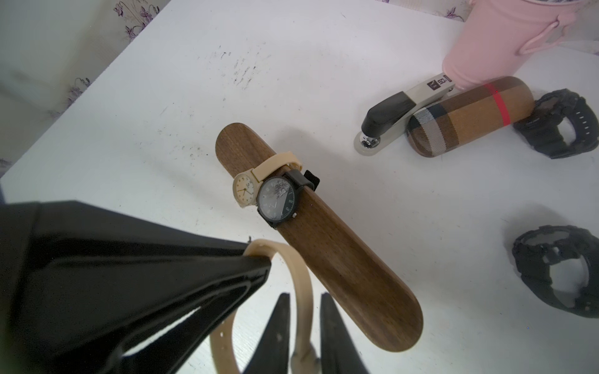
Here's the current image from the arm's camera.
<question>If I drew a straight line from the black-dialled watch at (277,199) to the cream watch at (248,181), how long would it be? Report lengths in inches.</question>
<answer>Roughly 1.4 inches.</answer>
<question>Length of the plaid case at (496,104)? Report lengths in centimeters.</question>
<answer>Estimated 16.0 centimeters.</answer>
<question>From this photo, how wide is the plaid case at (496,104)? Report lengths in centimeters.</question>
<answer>About 5.7 centimeters.</answer>
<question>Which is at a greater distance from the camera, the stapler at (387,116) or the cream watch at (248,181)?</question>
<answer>Farther: the stapler</answer>
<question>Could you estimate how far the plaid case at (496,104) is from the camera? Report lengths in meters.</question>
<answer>The camera is 0.260 meters from the plaid case at (496,104).</answer>
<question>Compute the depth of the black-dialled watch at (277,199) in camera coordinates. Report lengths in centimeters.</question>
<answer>Somewhere near 19.5 centimeters.</answer>
